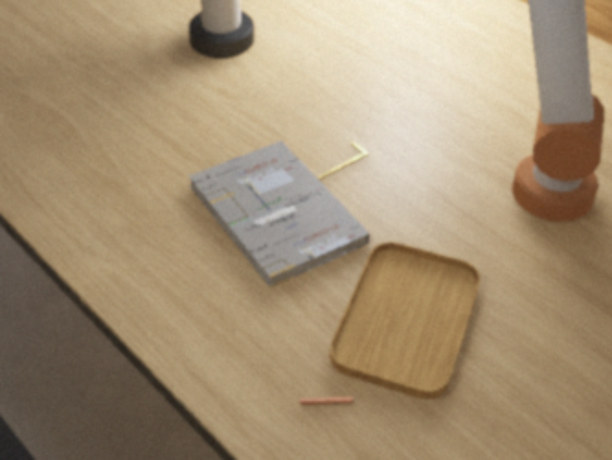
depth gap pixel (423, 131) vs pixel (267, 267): 22 centimetres
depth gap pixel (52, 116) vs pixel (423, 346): 28 centimetres
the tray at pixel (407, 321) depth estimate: 107 centimetres
